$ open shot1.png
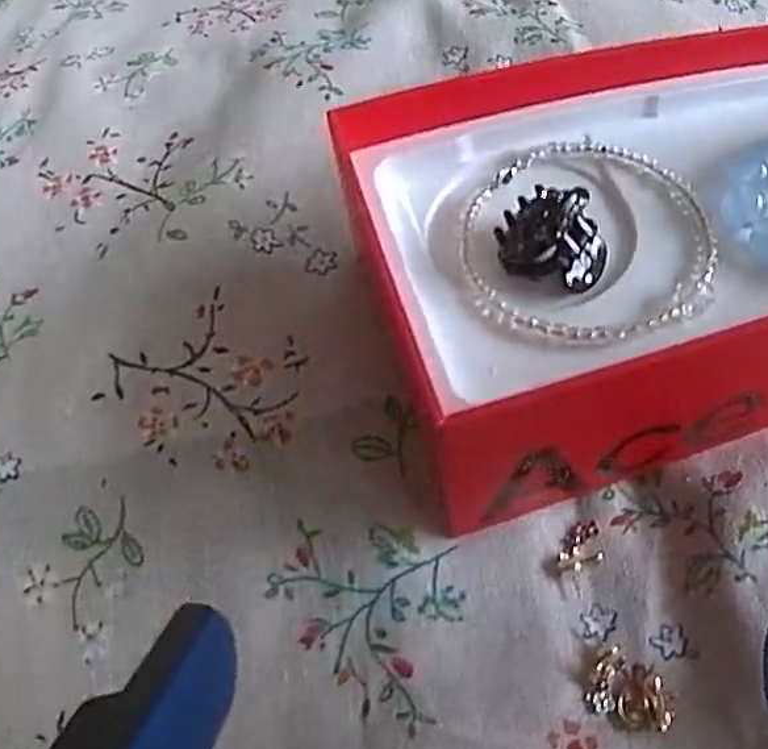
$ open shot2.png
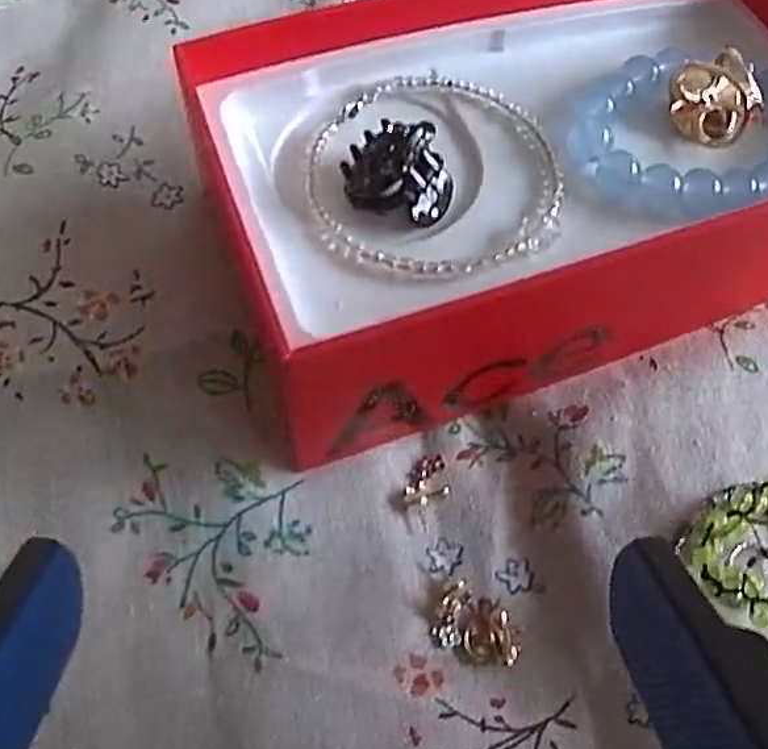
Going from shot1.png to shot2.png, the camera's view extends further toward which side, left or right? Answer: right
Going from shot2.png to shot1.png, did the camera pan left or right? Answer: left
